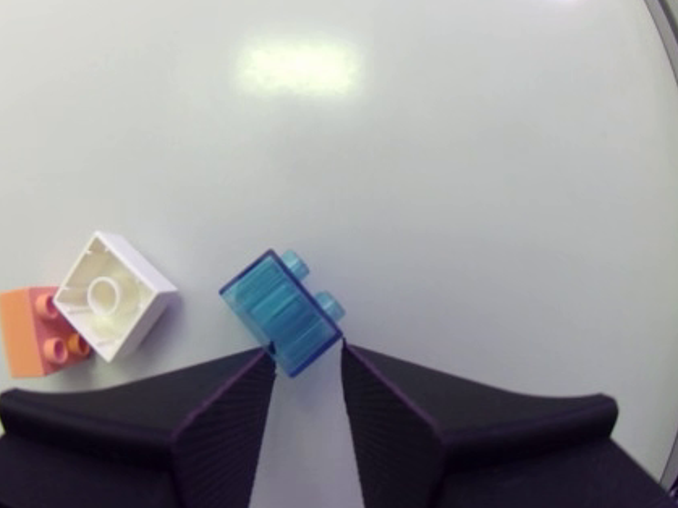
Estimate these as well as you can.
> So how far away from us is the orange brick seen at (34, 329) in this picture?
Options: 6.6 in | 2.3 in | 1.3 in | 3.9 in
3.9 in
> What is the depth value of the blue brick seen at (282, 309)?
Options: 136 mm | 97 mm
97 mm
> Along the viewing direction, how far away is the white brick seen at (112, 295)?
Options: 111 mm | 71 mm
111 mm
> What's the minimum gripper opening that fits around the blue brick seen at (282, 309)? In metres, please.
0.019 m
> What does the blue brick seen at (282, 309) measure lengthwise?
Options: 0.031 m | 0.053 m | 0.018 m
0.031 m
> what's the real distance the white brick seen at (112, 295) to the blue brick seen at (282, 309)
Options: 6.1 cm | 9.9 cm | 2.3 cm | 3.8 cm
6.1 cm
